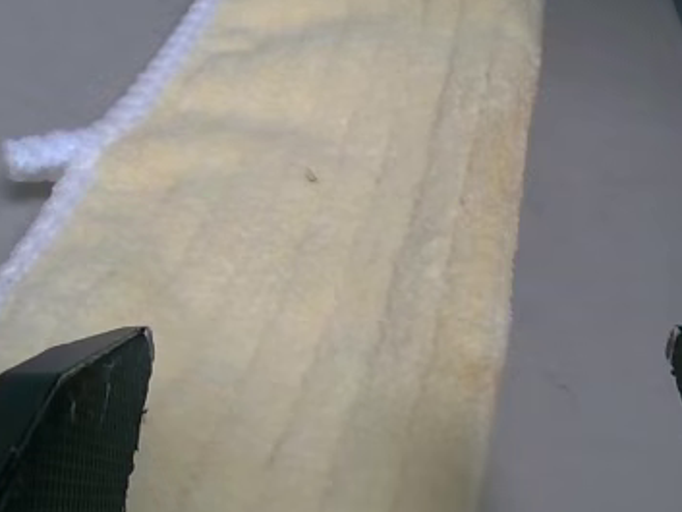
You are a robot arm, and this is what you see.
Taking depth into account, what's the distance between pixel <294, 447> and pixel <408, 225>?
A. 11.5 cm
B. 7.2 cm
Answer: B. 7.2 cm
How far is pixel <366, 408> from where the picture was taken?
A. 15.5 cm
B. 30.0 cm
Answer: A. 15.5 cm
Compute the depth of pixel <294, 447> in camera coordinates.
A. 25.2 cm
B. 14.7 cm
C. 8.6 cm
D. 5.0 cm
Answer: B. 14.7 cm
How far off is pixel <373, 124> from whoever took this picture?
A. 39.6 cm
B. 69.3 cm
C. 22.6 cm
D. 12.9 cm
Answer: C. 22.6 cm
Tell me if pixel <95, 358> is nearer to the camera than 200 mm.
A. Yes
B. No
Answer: A. Yes
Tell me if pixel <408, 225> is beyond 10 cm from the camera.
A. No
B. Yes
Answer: B. Yes
